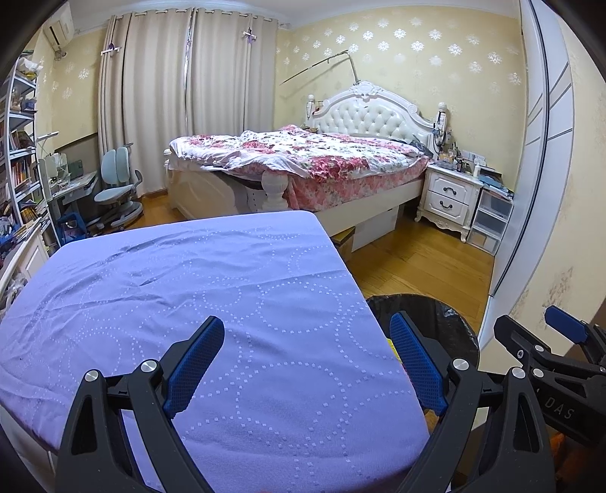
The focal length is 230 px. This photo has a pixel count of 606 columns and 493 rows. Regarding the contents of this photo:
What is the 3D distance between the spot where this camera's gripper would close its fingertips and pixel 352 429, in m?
0.127

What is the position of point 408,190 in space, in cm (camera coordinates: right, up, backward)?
(83.8, 52.2, -168.4)

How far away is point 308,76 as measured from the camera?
8.642 ft

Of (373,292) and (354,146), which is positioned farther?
(354,146)

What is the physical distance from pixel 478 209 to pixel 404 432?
2.051 meters

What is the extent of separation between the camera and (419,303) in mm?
487

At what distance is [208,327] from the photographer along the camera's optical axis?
99 mm

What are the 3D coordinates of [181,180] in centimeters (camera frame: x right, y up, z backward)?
(-103.8, 62.7, -169.2)

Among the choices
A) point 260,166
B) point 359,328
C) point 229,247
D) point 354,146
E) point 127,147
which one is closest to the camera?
point 359,328

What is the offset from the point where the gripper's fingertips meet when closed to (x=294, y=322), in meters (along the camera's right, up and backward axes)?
(-0.011, -0.045, -0.135)

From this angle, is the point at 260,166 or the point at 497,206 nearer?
the point at 260,166

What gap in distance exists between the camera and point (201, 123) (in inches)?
95.16

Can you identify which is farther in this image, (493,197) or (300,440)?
(493,197)

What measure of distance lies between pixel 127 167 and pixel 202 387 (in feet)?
8.274

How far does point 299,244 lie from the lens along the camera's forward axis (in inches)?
16.27

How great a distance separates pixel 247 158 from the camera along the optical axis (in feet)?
2.805

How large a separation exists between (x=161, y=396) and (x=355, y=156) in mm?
1261

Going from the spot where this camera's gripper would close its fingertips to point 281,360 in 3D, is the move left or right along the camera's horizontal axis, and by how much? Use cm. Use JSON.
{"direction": "left", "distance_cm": 2.3}

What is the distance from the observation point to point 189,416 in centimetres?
15.9

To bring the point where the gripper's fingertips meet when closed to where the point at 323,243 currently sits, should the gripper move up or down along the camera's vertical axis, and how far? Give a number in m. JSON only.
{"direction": "up", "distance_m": 0.056}

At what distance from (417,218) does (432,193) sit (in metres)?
0.289

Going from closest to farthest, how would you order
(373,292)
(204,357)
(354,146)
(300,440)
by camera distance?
(204,357), (300,440), (373,292), (354,146)

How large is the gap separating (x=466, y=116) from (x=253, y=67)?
277.8 cm

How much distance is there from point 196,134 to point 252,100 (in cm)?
96.6

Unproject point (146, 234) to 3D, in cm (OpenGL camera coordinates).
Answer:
(-36.6, 4.9, -44.7)

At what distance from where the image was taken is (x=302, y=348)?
0.236 metres

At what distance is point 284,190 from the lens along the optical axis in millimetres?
792
